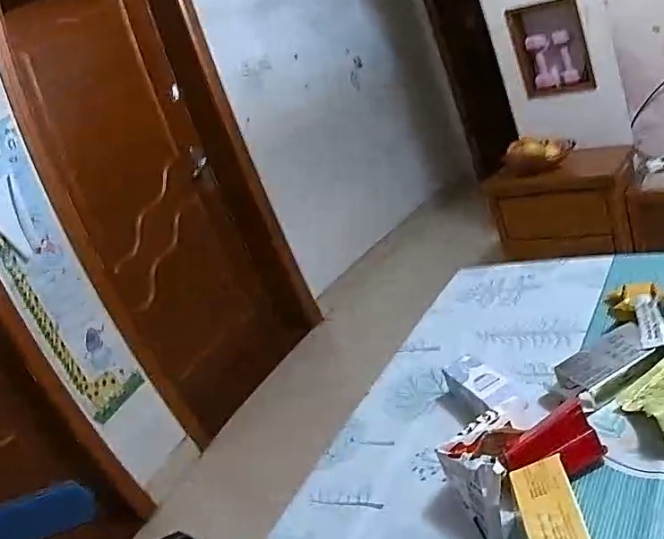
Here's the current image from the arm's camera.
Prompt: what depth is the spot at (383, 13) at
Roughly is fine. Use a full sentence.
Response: Seen from the camera, the spot at (383, 13) lies at a depth of 359 cm.

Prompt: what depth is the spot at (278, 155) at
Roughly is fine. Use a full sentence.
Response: Seen from the camera, the spot at (278, 155) lies at a depth of 302 cm.

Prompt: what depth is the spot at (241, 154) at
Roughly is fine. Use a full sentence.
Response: Seen from the camera, the spot at (241, 154) lies at a depth of 273 cm.

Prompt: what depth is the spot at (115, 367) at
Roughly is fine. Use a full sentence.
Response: Seen from the camera, the spot at (115, 367) lies at a depth of 213 cm.

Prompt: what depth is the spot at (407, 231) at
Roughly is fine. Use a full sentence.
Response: Seen from the camera, the spot at (407, 231) lies at a depth of 355 cm.

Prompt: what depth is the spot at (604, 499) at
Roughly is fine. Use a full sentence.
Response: Seen from the camera, the spot at (604, 499) lies at a depth of 41 cm.

